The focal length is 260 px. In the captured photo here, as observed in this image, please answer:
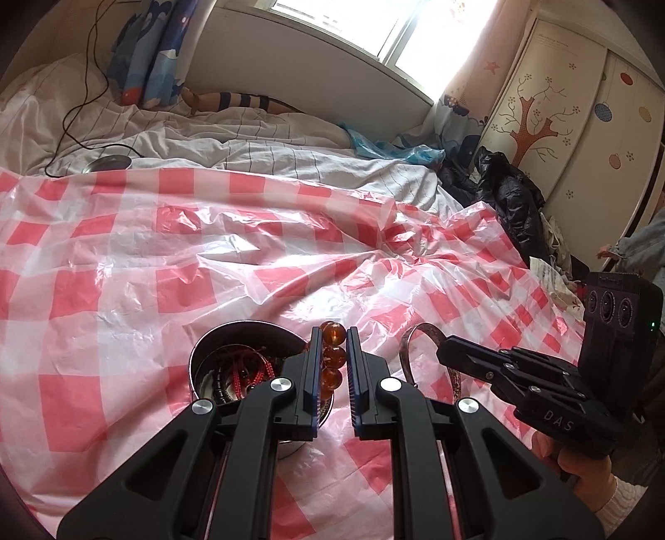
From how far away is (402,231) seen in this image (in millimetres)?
557

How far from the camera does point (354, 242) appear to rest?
438 mm

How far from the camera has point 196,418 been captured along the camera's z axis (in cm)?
6.1

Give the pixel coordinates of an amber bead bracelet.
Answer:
(333,355)

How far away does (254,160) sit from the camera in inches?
20.29

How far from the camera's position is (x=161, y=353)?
15.5cm

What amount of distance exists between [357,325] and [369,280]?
107 mm

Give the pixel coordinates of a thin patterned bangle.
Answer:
(410, 344)

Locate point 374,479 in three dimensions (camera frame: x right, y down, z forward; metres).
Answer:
(0.034, 0.161, 0.148)

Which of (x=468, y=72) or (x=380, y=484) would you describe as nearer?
(x=380, y=484)

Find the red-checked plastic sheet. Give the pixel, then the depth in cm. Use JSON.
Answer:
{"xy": [125, 257], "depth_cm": 19.7}

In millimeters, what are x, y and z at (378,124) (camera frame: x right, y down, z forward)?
(226, -702, 1074)

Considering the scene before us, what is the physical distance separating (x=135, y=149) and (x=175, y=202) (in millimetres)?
244

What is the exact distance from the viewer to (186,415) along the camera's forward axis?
2.43 inches

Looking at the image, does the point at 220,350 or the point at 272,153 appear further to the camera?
the point at 272,153

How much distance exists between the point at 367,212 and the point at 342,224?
6.3 centimetres

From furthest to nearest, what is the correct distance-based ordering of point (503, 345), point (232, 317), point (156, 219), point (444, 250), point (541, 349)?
1. point (444, 250)
2. point (541, 349)
3. point (503, 345)
4. point (156, 219)
5. point (232, 317)

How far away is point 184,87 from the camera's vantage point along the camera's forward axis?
539 millimetres

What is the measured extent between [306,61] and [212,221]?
850 mm

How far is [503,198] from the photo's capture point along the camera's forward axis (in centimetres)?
78.7
